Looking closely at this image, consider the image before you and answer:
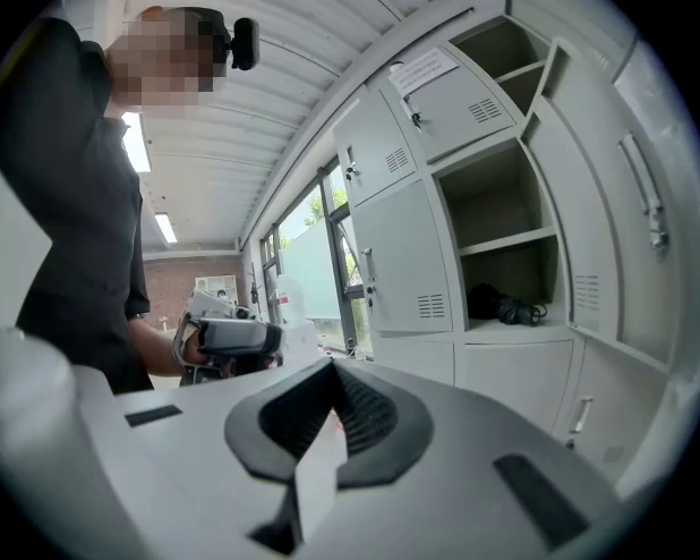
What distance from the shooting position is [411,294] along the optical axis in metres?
0.488

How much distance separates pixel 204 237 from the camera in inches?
131.88

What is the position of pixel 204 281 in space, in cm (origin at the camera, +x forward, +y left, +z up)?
(367.6, 383.8, -6.1)

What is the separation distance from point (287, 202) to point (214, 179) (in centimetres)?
120.5

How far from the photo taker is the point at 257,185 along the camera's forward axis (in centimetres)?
233.5

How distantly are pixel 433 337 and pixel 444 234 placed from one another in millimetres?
287

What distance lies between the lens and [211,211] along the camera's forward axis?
253.7 centimetres

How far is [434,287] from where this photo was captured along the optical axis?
0.443m

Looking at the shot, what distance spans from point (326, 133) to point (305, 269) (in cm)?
184.0

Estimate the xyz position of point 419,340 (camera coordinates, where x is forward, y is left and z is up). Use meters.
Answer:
(0.488, -0.212, -0.184)

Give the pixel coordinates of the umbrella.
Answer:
(504, 305)

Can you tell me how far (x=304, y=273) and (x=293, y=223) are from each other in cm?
94.5

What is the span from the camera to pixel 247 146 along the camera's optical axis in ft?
5.073

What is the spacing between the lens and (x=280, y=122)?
4.521 ft

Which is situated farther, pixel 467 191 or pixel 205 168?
pixel 205 168

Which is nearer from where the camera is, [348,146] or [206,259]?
[348,146]

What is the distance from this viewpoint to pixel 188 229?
2.746 metres

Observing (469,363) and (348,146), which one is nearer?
(469,363)
